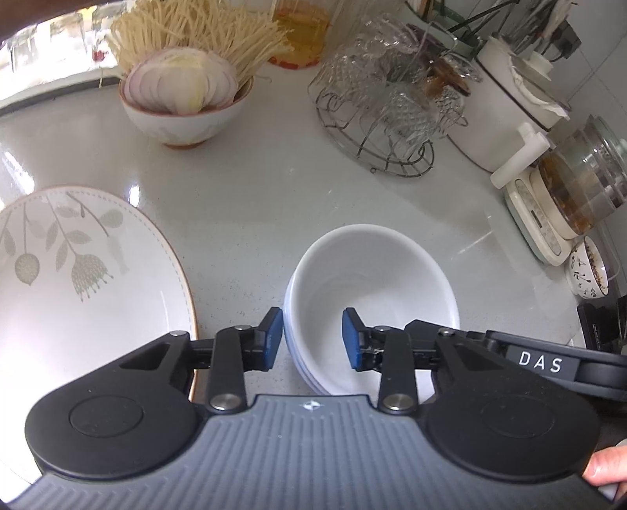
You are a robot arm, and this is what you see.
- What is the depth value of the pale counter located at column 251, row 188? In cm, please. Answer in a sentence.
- The pale counter located at column 251, row 188 appears at a camera distance of 25.0 centimeters.
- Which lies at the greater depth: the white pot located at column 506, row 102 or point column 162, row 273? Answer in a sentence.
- Ranking the white pot located at column 506, row 102 and point column 162, row 273 by depth, the farther comes out as the white pot located at column 506, row 102.
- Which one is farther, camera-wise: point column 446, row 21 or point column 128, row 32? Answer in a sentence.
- Given point column 446, row 21 and point column 128, row 32, the farther one from the lens is point column 446, row 21.
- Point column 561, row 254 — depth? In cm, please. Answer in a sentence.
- In this image, the depth of point column 561, row 254 is roughly 34.7 centimeters.
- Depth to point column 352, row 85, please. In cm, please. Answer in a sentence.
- The z-distance from the camera to point column 352, row 85 is 25.2 centimeters.
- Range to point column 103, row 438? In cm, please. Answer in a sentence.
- Looking through the camera, point column 103, row 438 is about 3.8 centimeters away.
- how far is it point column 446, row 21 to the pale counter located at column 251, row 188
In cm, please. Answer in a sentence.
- The Euclidean distance from point column 446, row 21 to the pale counter located at column 251, row 188 measures 43.2 centimeters.
